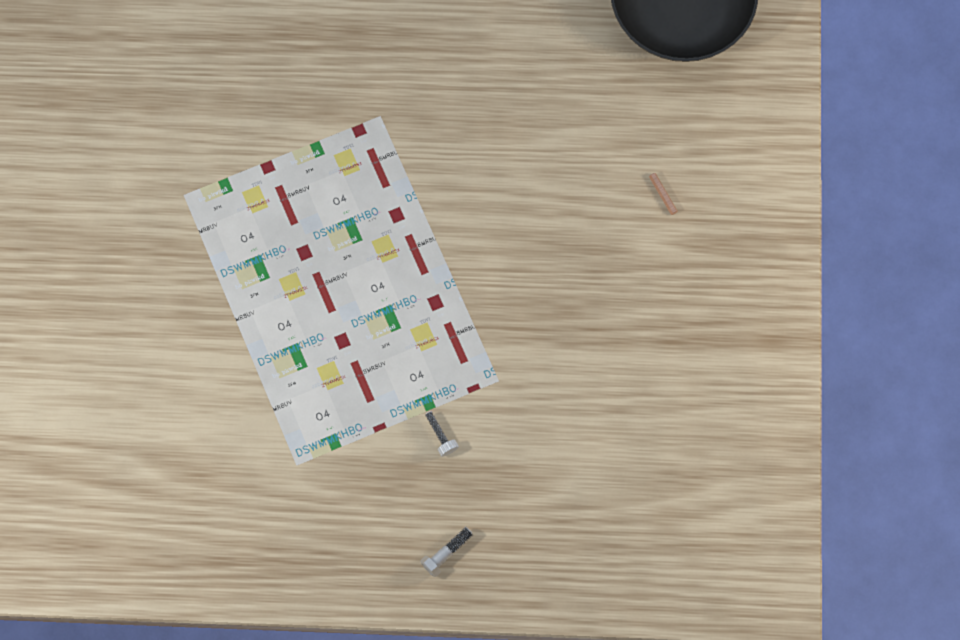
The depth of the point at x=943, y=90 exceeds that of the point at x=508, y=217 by 0.89 metres.
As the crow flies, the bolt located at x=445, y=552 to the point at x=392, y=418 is 0.14 metres.
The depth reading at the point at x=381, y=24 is 2.37 metres.
